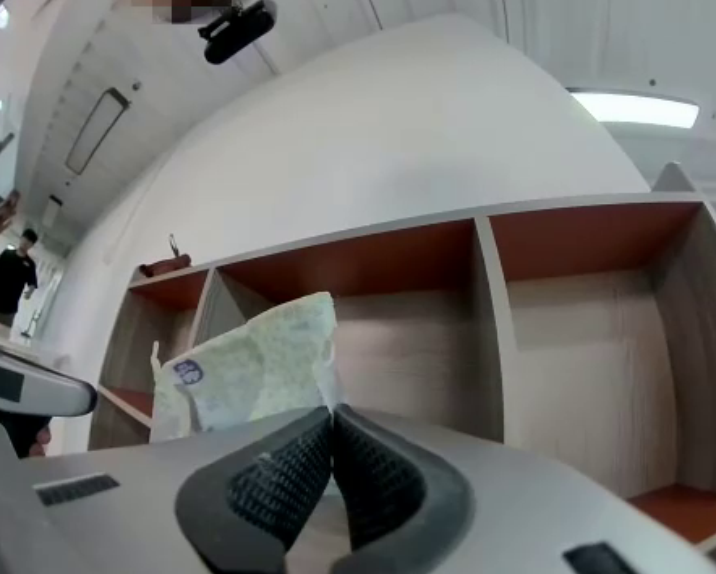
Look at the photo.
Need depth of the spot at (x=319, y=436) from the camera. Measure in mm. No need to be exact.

94mm

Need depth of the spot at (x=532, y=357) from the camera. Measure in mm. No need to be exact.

246mm

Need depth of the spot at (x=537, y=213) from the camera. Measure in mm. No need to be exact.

181mm

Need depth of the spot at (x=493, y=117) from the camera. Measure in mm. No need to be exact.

421mm

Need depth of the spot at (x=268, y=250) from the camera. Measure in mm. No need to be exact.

262mm

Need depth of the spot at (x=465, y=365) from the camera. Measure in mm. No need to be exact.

272mm

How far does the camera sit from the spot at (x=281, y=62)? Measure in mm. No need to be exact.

1040mm

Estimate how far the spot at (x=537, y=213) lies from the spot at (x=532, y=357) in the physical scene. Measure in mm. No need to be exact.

161mm

